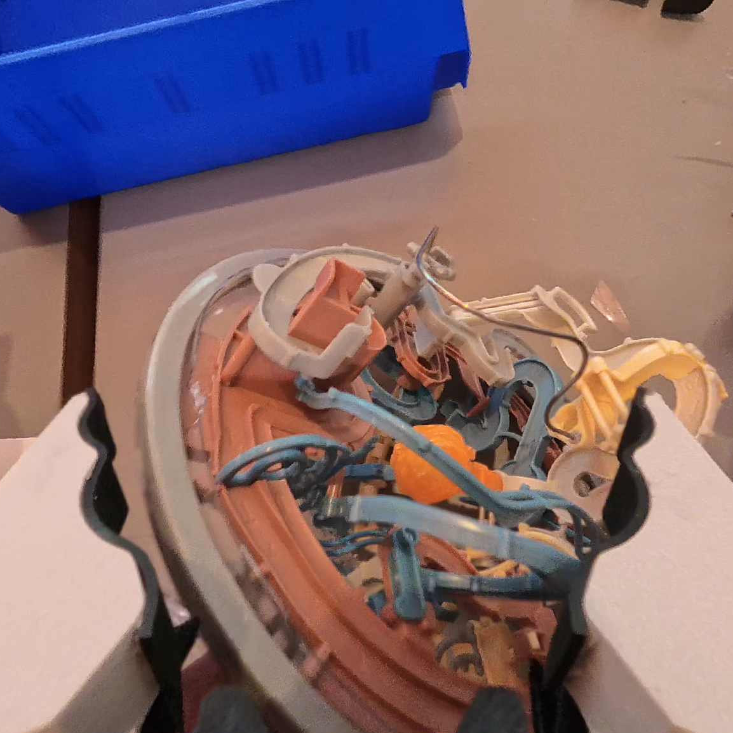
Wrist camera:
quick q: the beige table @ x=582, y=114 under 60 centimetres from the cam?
yes
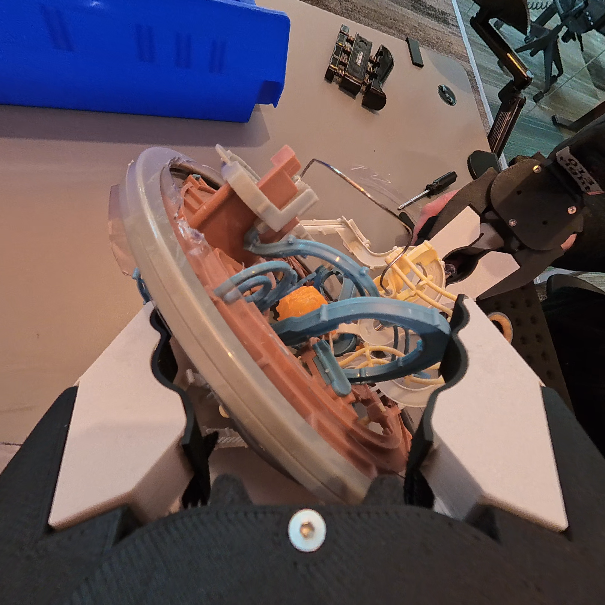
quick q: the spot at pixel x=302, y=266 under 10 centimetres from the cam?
no
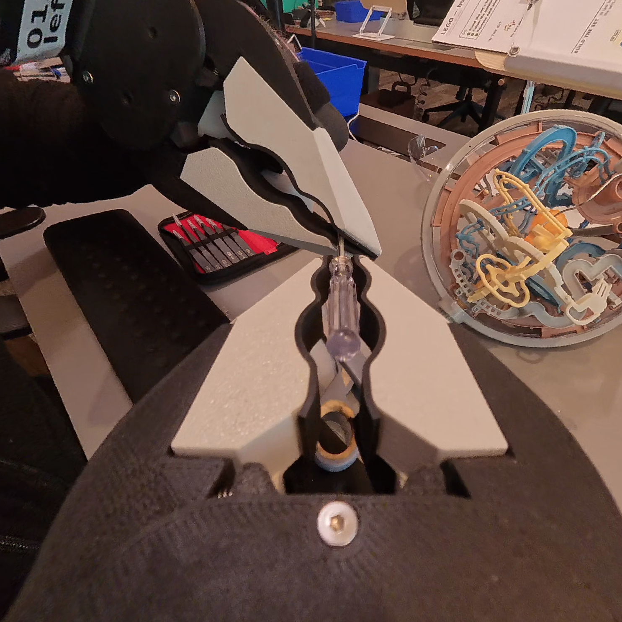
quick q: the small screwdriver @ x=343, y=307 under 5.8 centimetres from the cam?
no
